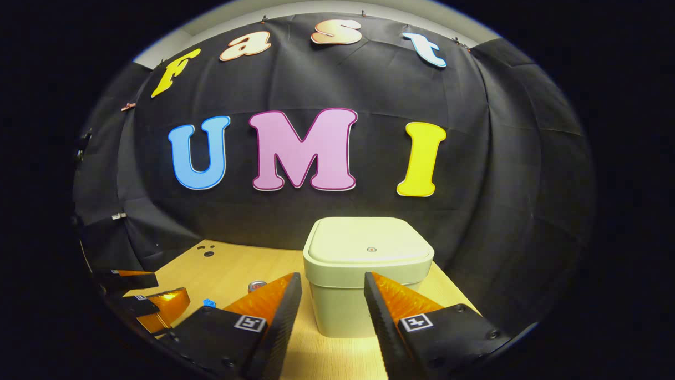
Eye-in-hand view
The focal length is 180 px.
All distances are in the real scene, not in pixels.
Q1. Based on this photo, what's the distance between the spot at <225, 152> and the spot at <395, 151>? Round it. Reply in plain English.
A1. It comes to 58 cm.

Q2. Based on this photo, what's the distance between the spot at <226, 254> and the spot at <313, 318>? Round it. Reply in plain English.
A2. It comes to 54 cm.

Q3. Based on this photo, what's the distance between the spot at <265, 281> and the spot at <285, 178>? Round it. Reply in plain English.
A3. It comes to 42 cm.

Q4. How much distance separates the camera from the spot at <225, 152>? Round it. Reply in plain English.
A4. 53 cm.

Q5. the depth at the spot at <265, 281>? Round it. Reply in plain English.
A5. It's roughly 51 cm from the lens.

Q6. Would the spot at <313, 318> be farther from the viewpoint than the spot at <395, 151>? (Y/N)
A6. N.

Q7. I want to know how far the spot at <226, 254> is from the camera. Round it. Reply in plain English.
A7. I'd estimate 65 cm.

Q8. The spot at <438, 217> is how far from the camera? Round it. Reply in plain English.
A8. The camera is 63 cm from the spot at <438, 217>.

